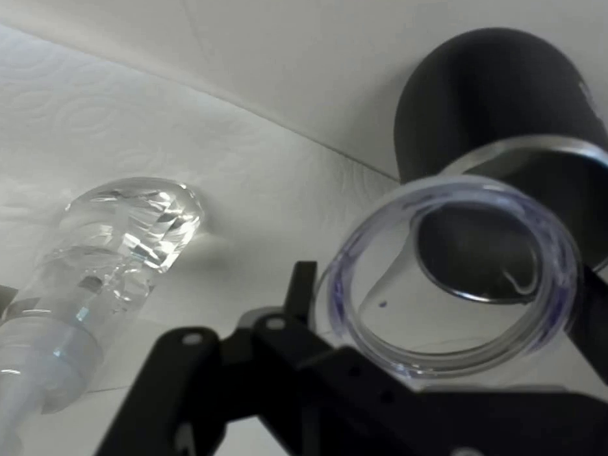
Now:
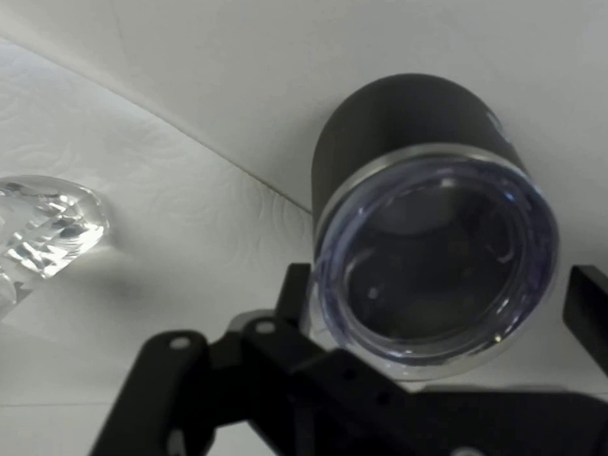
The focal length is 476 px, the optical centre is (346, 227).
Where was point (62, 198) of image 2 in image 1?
[162, 195]
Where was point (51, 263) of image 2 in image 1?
[167, 256]
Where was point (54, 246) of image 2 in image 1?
[164, 240]
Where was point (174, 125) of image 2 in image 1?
[255, 112]
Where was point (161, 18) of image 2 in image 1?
[234, 11]
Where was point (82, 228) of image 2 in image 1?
[183, 220]
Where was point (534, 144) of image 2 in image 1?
out of view
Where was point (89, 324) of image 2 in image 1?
[195, 305]
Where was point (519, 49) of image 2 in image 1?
out of view
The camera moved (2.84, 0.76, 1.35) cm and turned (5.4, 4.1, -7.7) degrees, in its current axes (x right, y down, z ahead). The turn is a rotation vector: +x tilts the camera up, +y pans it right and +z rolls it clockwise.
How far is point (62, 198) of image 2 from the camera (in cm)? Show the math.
In image 1: (162, 195)
Lens distortion: small
Corrected for the turn = (162, 195) rotated by (-5.4, -4.1, 7.7) degrees = (126, 212)
Disparity in x = 126 − 62 = 64 px
Pixels from centre = 126 − 346 = -220 px
Depth = (focal length × move right − pixels from centre × move ahead) ÷ disparity = (476 × 2.84 − (-220) × 1.35) ÷ 64 = (1351.84 − (-297)) ÷ 64 = 1648.84 ÷ 64 = 25.8 cm
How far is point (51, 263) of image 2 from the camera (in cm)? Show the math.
In image 1: (167, 256)
Lens distortion: small
Corrected for the turn = (167, 256) rotated by (-5.4, -4.1, 7.7) degrees = (120, 275)
Disparity in x = 120 − 51 = 69 px
Pixels from centre = 120 − 346 = -226 px
Depth = (focal length × move right − pixels from centre × move ahead) ÷ disparity = (476 × 2.84 − (-226) × 1.35) ÷ 69 = (1351.84 − (-305.1)) ÷ 69 = 1656.94 ÷ 69 = 24.0 cm
